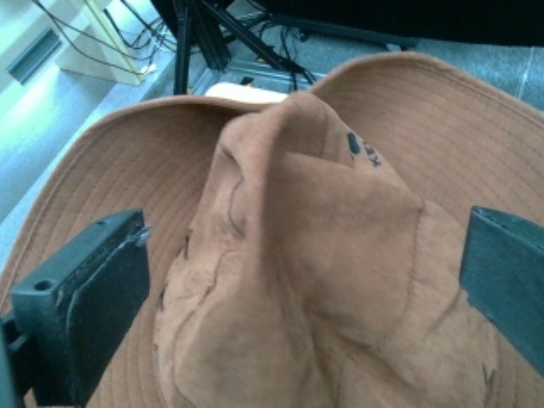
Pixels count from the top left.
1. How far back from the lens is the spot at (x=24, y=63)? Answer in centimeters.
119.6
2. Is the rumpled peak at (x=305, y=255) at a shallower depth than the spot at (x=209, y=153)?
Yes.
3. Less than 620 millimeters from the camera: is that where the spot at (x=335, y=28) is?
No.
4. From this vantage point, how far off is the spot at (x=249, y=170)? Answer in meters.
0.124
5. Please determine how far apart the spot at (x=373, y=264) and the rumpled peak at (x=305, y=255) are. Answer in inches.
1.1
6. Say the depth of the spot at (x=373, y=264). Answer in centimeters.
14.9
